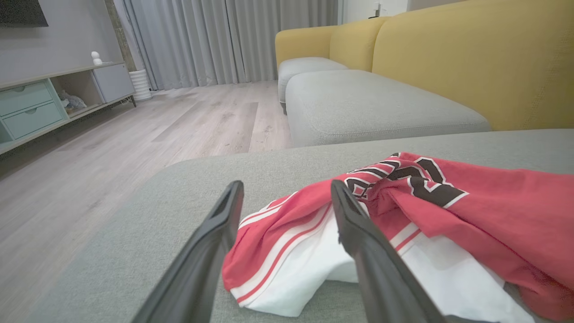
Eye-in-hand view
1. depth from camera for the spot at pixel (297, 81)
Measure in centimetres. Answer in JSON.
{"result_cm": 127.4}
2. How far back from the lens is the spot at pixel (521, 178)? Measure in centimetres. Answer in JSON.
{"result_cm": 23.4}
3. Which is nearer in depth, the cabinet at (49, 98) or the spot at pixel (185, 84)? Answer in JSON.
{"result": "cabinet at (49, 98)"}
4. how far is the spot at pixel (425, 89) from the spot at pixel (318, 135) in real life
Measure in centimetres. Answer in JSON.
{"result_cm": 69.0}
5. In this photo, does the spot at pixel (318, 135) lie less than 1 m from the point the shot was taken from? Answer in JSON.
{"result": true}
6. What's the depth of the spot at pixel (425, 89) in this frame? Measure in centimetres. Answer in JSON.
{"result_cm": 97.6}
